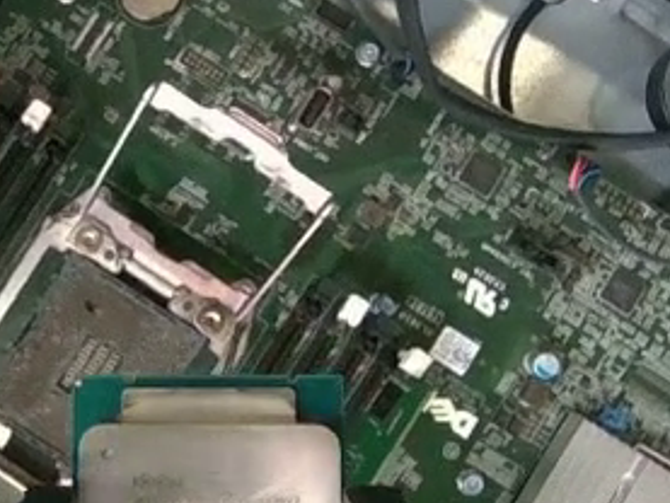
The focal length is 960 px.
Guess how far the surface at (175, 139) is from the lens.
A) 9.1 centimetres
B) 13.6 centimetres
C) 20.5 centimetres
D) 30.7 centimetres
D
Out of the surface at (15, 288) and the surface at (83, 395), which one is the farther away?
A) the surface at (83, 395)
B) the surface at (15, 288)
B
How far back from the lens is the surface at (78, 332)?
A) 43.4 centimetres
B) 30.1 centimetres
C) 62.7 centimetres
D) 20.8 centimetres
B
